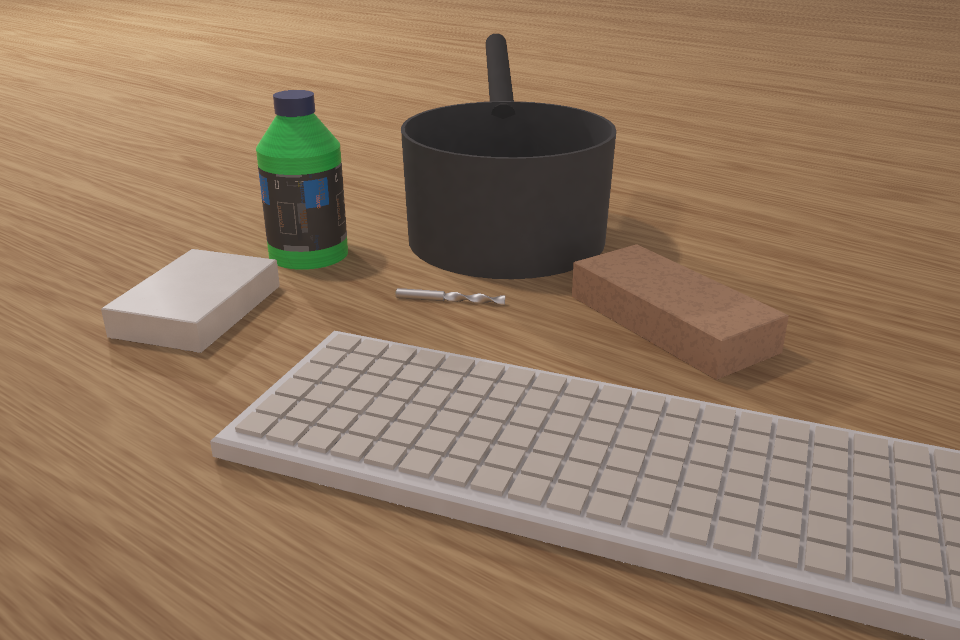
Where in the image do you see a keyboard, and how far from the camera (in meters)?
[626, 476], 0.424 meters

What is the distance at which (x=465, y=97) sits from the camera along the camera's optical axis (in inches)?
46.74

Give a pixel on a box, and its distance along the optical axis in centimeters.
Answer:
(680,310), 55.7 centimeters

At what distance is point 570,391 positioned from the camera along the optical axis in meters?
0.49

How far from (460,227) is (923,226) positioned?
41.5 centimetres

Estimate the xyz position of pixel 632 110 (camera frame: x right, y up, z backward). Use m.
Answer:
(0.195, 0.268, -1.125)

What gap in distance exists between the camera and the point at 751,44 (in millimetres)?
1538

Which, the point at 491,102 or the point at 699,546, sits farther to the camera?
the point at 491,102

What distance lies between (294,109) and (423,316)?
18.2cm

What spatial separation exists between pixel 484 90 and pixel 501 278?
628 millimetres

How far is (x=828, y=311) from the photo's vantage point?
619 millimetres

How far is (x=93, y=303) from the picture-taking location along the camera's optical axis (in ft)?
2.06

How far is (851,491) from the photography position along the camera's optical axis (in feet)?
1.38

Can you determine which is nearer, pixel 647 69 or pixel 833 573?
pixel 833 573

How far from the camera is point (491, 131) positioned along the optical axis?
2.555 ft

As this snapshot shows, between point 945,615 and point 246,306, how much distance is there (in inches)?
17.85

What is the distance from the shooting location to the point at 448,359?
525 mm

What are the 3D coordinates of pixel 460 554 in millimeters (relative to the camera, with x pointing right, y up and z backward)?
(-9, -107, -401)

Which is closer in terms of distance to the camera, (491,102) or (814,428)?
(814,428)
